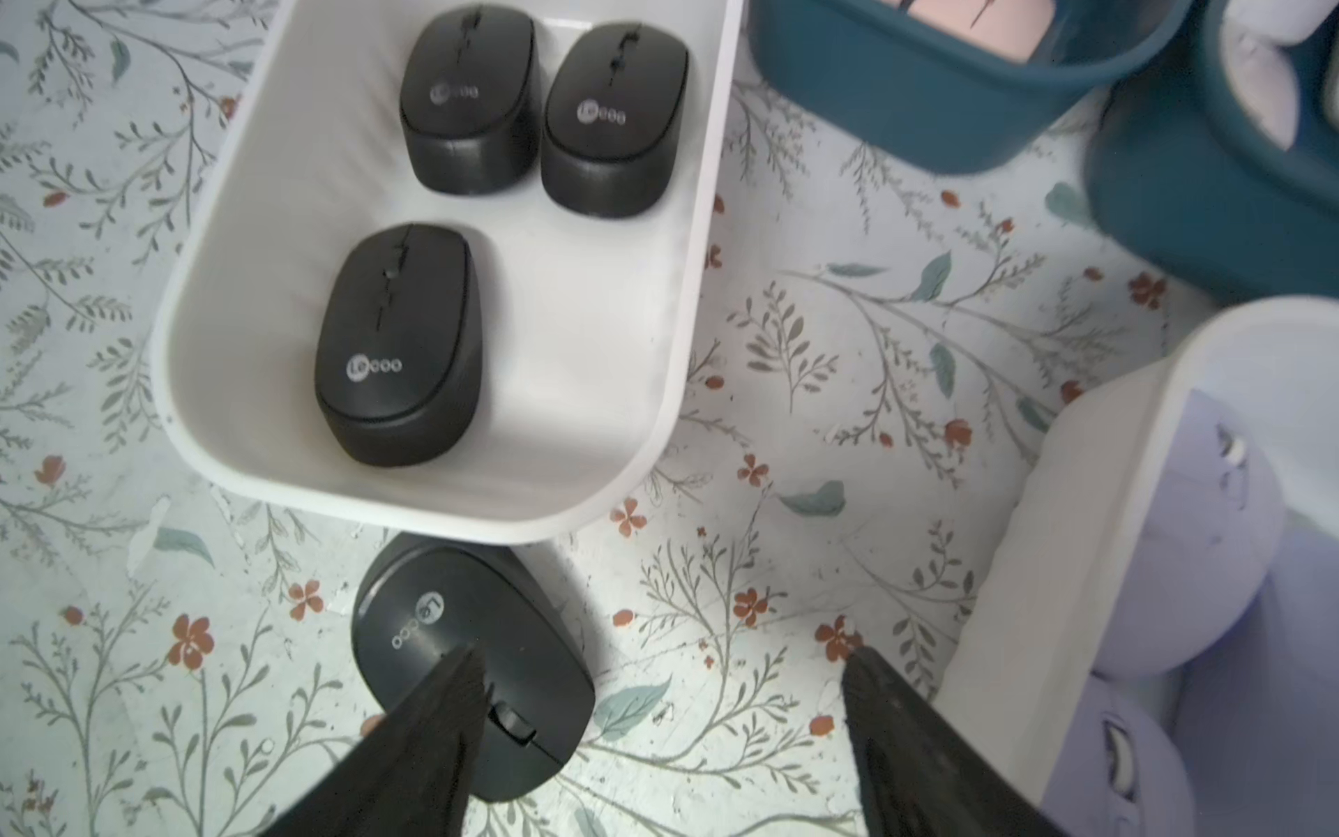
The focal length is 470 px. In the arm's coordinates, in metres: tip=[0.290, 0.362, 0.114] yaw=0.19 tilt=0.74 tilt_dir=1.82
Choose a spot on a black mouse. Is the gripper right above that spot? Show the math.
Black mouse: pixel (443, 594)
Spot straight below the gripper: (677, 618)
Offset right in the image ≈ -0.079 m
Offset up in the image ≈ 0.010 m
Image right, in the arm's axes = (cos(yaw), sin(yaw)) = (cos(0.19), sin(0.19)) = (0.982, 0.189)
Image up, in the arm's axes = (-sin(yaw), cos(yaw)) = (-0.189, 0.982)
Move = offset right × image right + offset up × image up = -0.079 × (0.982, 0.189) + 0.010 × (-0.189, 0.982) = (-0.079, -0.005) m
New position = tip + move = (0.290, 0.362) + (-0.079, -0.005) = (0.211, 0.357) m
Length of the move = √((-0.079)² + (-0.005)²) = 0.079 m
Lined up (within 0.02 m)? 0.079 ≥ 0.02, so no
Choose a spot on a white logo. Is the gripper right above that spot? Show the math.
White logo: pixel (588, 111)
Spot straight below the gripper: (677, 618)
Offset right in the image ≈ -0.038 m
Offset up in the image ≈ 0.194 m
Image right, in the arm's axes = (cos(yaw), sin(yaw)) = (cos(0.19), sin(0.19)) = (0.982, 0.189)
Image up, in the arm's axes = (-sin(yaw), cos(yaw)) = (-0.189, 0.982)
Move = offset right × image right + offset up × image up = -0.038 × (0.982, 0.189) + 0.194 × (-0.189, 0.982) = (-0.074, 0.183) m
New position = tip + move = (0.290, 0.362) + (-0.074, 0.183) = (0.216, 0.545) m
Length of the move = √((-0.074)² + 0.183²) = 0.197 m
Lined up (within 0.02 m)? 0.197 ≥ 0.02, so no
